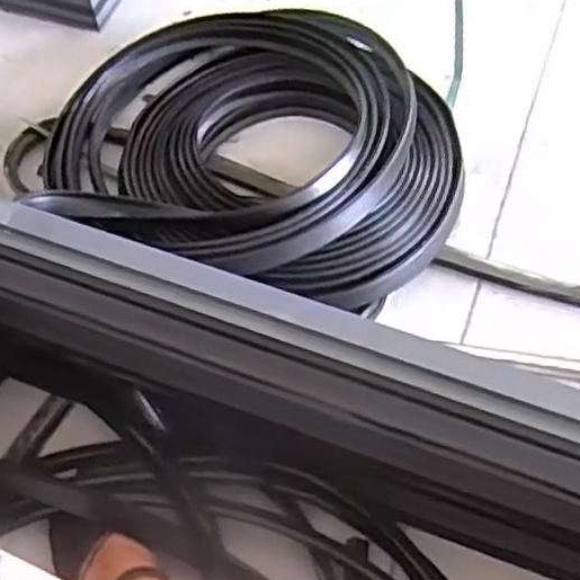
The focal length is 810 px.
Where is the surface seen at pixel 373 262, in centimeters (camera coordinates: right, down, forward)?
(9.5, -3.1, 93.4)

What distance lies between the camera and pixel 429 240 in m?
0.968

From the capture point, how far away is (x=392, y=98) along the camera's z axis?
1.045 m

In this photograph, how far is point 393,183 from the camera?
3.230 ft

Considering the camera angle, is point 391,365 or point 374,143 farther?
point 374,143

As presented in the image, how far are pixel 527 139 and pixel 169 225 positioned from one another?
507mm

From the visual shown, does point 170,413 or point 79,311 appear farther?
point 170,413

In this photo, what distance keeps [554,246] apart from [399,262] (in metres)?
0.217

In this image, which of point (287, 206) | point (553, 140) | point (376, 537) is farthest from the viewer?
point (553, 140)

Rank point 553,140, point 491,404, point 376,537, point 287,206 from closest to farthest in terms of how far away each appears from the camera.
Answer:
point 491,404 → point 376,537 → point 287,206 → point 553,140

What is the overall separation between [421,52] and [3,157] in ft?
1.975

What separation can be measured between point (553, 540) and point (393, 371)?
0.214m

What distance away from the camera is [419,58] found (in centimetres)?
117.8

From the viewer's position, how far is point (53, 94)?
1131 mm

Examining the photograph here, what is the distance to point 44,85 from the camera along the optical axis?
3.752ft

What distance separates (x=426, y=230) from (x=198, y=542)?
0.444 metres

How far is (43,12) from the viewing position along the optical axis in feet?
4.153

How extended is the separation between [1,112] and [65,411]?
0.448m

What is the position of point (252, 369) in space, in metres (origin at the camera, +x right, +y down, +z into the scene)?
(-0.032, 0.070, 0.701)

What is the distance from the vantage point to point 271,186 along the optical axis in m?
1.095

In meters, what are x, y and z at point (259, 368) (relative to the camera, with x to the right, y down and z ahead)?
(-0.026, 0.068, 0.699)

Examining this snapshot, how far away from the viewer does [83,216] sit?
2.975 ft

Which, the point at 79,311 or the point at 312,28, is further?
the point at 312,28
